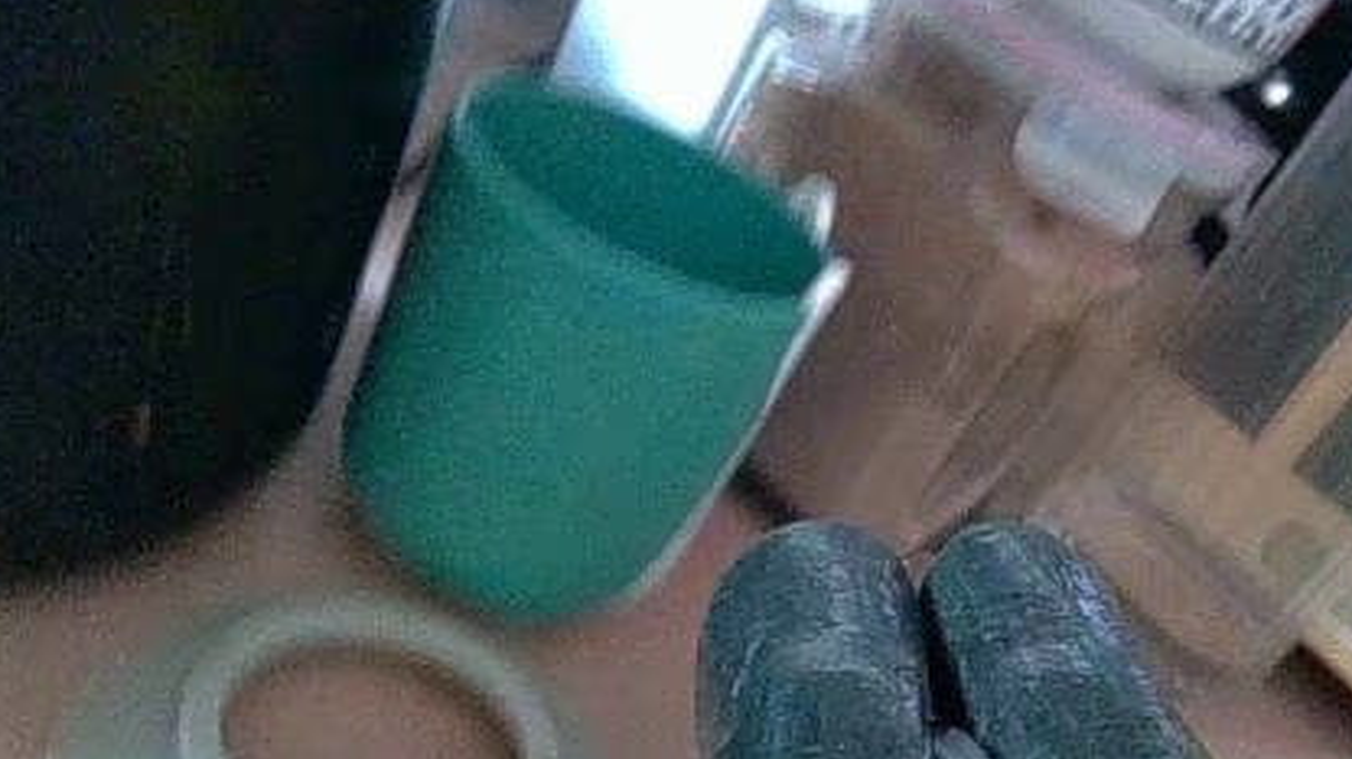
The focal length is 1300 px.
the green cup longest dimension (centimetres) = 10.6
